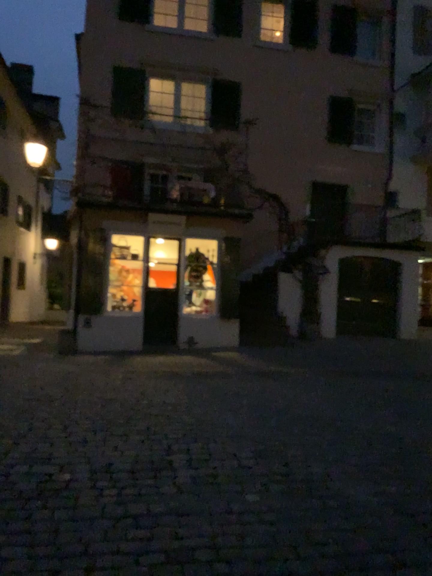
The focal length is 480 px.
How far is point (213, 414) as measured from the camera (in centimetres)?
483

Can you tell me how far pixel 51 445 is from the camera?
3857mm

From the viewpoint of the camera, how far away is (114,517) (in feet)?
8.80

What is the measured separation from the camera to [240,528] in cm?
261

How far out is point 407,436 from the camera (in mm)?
4258

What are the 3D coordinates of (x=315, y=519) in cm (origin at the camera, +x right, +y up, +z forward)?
(56, -134, 273)

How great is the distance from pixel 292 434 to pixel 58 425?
2.11 metres

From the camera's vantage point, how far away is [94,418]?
4637mm

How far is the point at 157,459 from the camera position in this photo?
3592 millimetres

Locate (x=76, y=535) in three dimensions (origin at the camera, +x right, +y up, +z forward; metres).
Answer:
(-0.71, -1.31, 2.49)

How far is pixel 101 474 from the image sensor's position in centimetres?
327

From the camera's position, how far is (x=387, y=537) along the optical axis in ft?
8.40

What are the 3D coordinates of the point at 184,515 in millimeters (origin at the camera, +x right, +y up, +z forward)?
(-173, -1322, 2736)

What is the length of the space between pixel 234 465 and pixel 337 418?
1635 millimetres
